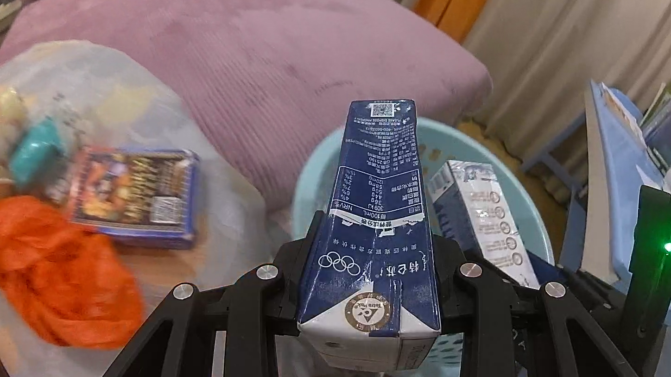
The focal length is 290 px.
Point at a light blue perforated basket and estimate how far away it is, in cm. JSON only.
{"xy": [441, 142], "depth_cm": 32.5}
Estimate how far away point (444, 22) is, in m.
1.648
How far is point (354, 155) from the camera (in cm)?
10.9
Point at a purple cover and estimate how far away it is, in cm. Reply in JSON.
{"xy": [266, 44], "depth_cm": 62.4}
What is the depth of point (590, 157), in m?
0.630
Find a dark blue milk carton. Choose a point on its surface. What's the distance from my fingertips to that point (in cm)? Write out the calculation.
Where the fingertips would meet: at (371, 221), depth: about 13.1 cm
Dark blue milk carton: at (369, 313), depth: about 6.9 cm
Ahead = object depth - fingertip depth = 6.9 - 13.1 = -6.2 cm
Right of the fingertips: about 0.0 cm
Down from the fingertips: about 1.1 cm
Distance = sqrt(ahead^2 + right^2 + down^2) = sqrt((-6.2)^2 + 0.0^2 + 1.1^2) = 6.3 cm
